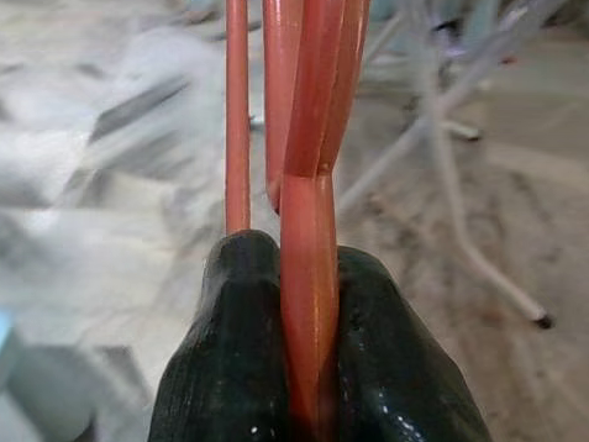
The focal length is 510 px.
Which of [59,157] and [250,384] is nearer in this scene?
[250,384]

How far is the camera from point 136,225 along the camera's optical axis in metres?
1.01

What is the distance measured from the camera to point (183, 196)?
108.1 cm

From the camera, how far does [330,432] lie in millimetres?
64

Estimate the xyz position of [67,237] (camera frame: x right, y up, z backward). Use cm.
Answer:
(-45.8, -3.4, -97.6)

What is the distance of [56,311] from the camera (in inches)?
34.06

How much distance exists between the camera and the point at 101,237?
98.5cm

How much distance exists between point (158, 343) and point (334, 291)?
2.759 ft

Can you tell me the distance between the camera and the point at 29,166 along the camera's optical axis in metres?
1.10

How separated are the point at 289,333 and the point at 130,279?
3.012ft

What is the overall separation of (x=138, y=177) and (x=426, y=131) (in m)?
0.66

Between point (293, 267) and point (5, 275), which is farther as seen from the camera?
point (5, 275)

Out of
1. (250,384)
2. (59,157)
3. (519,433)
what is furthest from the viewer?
(59,157)

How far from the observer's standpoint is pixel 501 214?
1139 millimetres

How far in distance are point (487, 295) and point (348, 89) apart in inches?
39.14

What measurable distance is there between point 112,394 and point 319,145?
82.8 centimetres

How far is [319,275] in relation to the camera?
0.07m

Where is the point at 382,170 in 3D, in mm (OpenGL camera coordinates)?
(140, 80, -810)

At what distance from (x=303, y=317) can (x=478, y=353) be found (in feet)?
3.02

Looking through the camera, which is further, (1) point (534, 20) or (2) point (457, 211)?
(2) point (457, 211)

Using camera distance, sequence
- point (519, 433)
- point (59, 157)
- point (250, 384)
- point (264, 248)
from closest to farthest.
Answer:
point (250, 384), point (264, 248), point (519, 433), point (59, 157)

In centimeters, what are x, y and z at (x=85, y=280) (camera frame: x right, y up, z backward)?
(-39.3, -11.3, -91.3)

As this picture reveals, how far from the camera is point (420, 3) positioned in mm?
609
